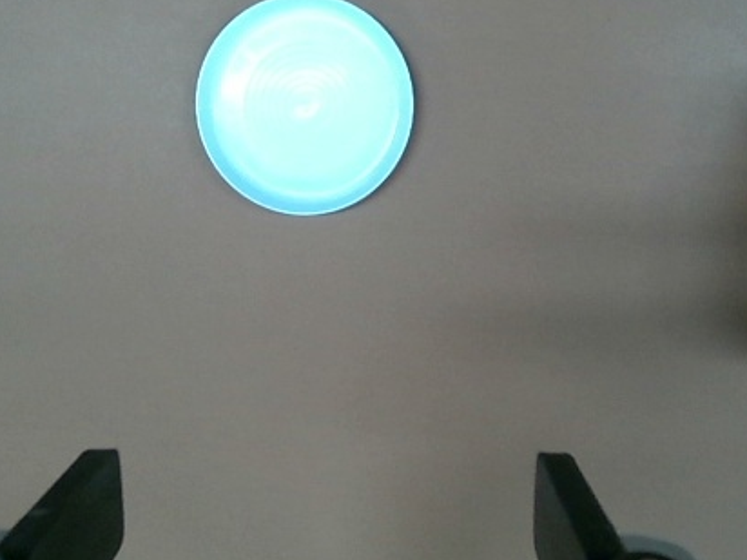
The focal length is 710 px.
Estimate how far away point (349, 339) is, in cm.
63.6
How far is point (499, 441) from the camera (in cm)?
64.0
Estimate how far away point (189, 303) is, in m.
0.641
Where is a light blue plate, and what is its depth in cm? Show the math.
Pixel: (303, 87)
Endpoints: (196, 104), (412, 104)
Span in the image = 412 − 196 = 216 px
Physical span ≈ 18.4 cm
Depth = focal length × physical span ÷ span in the image = 710 × 18.4 ÷ 216 = 60.5 cm
